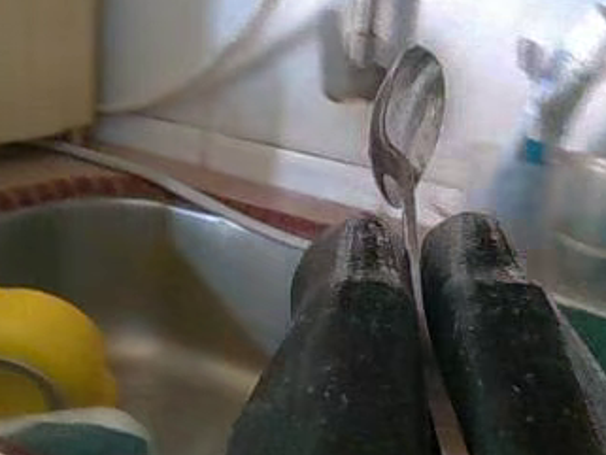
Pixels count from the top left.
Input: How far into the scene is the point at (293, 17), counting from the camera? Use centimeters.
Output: 63.8
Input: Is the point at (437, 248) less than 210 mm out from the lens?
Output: Yep
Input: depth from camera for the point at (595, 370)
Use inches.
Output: 2.7
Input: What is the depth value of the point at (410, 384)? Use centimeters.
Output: 6.5
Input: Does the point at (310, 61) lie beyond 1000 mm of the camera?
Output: Nope
